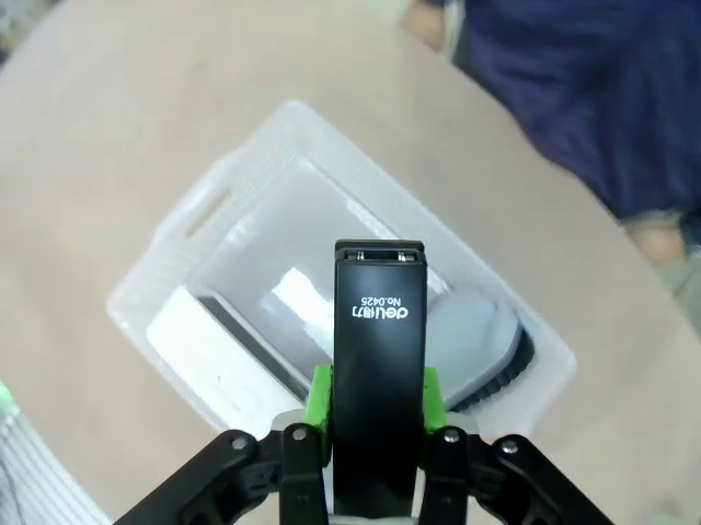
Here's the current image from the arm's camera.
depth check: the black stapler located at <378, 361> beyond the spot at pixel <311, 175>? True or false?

False.

